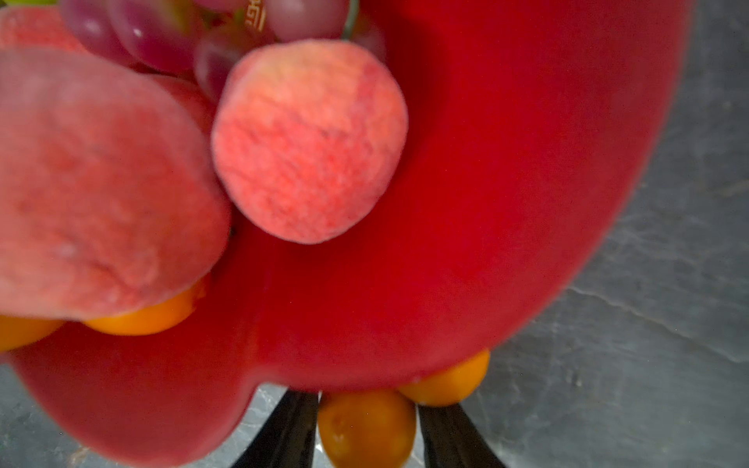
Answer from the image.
How far from the tips of my gripper is the stray orange ball at (368,421)?
1.9 cm.
If the end effector should aim straight at the red scalloped fruit bowl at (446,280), what in-plane move is needed?
(A) right: 1.4 cm; down: 6.2 cm (B) right: 1.4 cm; up: 6.2 cm
(B) right: 1.4 cm; up: 6.2 cm
